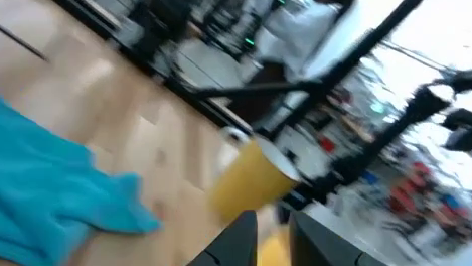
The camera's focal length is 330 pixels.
Q1. how much left or right till im lined up with the blue cloth located at <18, 192>
Report lengths in centimeters. No need to be exact. Don't use digits.
A1. left nineteen centimetres

Q2. Report the distance the blue cloth located at <18, 192> lies ahead of the fingertips along the gripper's heading. Report lengths in centimeters. No need to be exact. Don't use digits.
A2. thirteen centimetres

